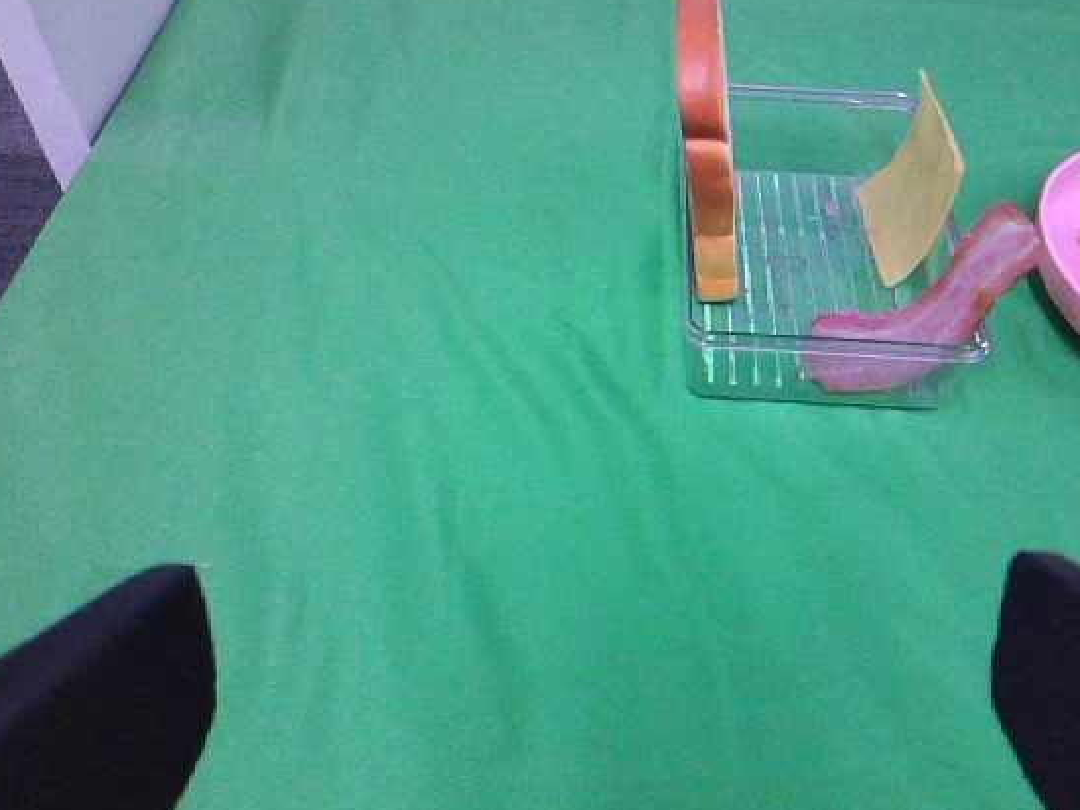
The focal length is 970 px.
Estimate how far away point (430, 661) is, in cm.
37.3
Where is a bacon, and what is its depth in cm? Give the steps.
Location: (1004, 247)
Edge pixels: (815, 382), (1039, 240)
Span in pixels = √((1039 − 815)² + (382 − 240)²) = 265 px
Real span ≈ 11.3 cm
Distance from the camera = focal length × real span / span in pixels = 970 × 11.3 / 265 = 41.4 cm
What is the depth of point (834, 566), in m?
0.409
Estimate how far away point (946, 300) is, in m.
0.459
